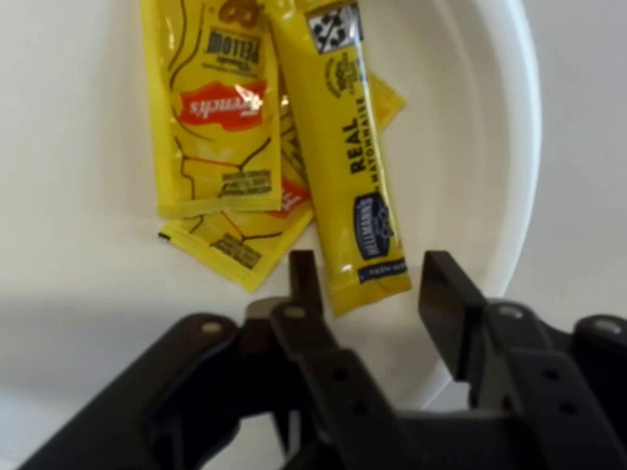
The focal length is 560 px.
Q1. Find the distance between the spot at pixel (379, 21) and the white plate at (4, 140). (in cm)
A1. 11.5

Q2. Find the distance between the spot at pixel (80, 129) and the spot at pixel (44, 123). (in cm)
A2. 1.0

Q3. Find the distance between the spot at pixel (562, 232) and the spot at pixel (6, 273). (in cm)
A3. 19.1

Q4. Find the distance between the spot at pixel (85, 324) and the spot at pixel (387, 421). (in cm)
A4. 12.9

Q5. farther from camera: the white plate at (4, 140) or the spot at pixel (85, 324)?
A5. spot at pixel (85, 324)

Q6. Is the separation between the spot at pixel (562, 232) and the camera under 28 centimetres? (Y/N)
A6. Y

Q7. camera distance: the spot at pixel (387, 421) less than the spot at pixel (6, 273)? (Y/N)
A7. Y

